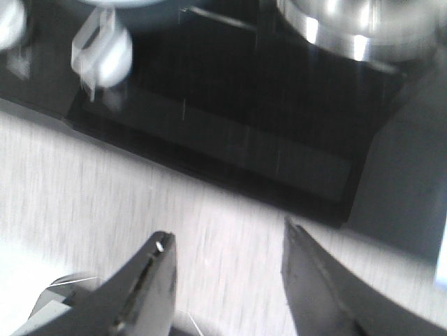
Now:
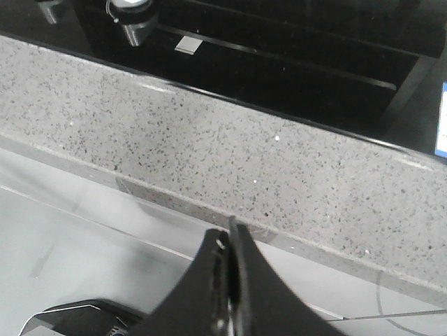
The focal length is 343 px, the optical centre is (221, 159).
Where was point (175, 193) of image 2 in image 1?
hidden
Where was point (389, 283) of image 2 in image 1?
out of view
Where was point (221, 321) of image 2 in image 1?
on the gripper
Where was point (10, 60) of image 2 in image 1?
out of view
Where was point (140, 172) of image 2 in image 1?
hidden
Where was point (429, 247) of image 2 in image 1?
out of view
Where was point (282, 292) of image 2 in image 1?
on the gripper
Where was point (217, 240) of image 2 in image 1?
on the gripper
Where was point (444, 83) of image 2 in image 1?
out of view
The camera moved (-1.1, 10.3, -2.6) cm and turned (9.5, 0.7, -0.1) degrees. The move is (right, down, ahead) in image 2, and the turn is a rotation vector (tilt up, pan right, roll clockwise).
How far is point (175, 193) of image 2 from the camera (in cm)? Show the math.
Same point in image 1: hidden, so can't triangulate
Depth by eye ≈ 24.2 cm
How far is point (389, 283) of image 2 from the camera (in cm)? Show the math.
Same point in image 1: out of view, so can't triangulate
Depth by eye ≈ 23.0 cm
